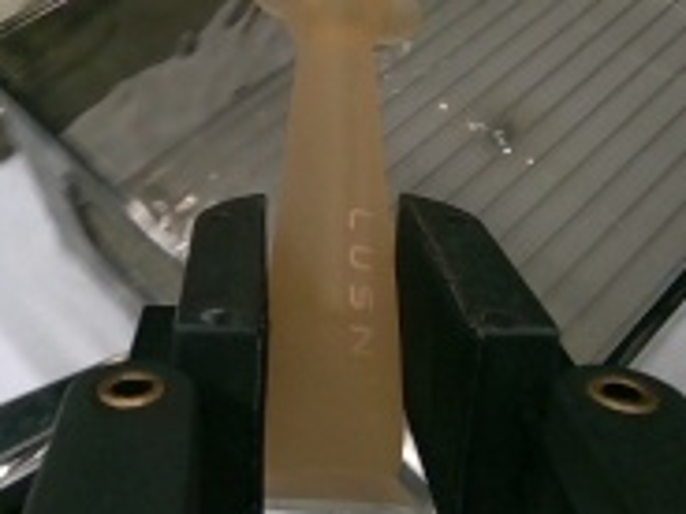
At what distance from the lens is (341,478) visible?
0.269 feet

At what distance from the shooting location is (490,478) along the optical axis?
77 mm

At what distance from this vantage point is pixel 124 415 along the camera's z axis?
0.210ft

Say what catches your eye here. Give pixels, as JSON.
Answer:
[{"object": "translucent amber plastic spoon", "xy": [333, 217]}]

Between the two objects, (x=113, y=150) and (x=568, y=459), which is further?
(x=113, y=150)

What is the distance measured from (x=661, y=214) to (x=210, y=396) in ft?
0.703

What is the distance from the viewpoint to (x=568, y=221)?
253 millimetres

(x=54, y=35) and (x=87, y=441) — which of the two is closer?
(x=87, y=441)

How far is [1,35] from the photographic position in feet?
0.608

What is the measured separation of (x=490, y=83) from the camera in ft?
0.932

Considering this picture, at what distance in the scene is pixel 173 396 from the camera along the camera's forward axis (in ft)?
0.219

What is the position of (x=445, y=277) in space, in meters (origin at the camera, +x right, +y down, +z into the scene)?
(0.010, 0.002, 0.082)

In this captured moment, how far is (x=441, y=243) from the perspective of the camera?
0.088m

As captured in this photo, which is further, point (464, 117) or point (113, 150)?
point (464, 117)

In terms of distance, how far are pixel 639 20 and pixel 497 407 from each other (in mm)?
267

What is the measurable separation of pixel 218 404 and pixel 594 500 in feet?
0.103

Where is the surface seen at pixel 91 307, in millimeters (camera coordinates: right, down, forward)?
(-74, 15, 232)

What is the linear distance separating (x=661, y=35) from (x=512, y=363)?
0.859ft
